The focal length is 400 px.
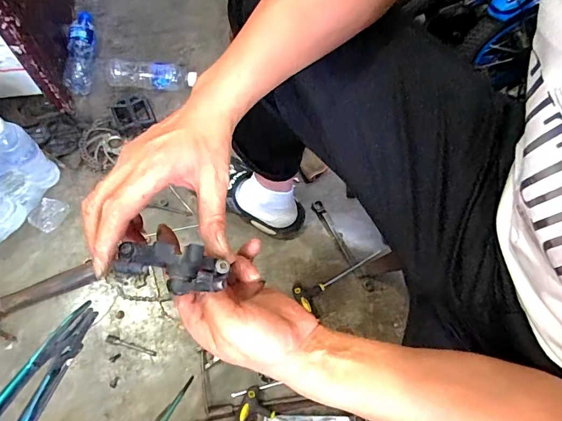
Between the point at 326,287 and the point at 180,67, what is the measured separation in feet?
2.030

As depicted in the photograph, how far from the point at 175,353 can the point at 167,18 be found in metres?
0.847

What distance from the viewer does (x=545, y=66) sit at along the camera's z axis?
263 mm

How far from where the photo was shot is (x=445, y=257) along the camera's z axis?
1.427ft

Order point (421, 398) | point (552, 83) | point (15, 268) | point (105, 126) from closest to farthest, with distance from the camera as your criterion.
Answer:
point (552, 83)
point (421, 398)
point (15, 268)
point (105, 126)

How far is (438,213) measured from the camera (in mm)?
439

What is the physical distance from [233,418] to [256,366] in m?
0.474

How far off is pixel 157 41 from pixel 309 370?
0.957 metres

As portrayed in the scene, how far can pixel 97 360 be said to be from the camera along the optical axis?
718 millimetres

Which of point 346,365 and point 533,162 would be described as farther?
point 346,365

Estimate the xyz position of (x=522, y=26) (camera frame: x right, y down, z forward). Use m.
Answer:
(0.492, -0.378, 0.854)

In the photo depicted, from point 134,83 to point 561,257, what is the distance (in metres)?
0.924

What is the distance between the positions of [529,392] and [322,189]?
24.33 inches

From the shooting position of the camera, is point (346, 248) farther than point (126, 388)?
Yes

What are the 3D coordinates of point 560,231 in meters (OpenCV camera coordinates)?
(0.179, 0.014, 0.271)

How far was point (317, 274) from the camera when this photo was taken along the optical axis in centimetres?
82.2

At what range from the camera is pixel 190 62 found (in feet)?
3.280

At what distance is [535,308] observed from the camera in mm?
336

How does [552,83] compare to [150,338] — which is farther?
[150,338]

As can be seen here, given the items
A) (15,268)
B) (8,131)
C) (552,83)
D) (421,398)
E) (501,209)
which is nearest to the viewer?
(552,83)

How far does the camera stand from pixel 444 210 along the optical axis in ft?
1.430

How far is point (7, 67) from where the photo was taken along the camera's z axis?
0.803 metres

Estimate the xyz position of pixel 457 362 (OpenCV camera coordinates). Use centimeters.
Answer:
(14.5, 12.6, 33.9)
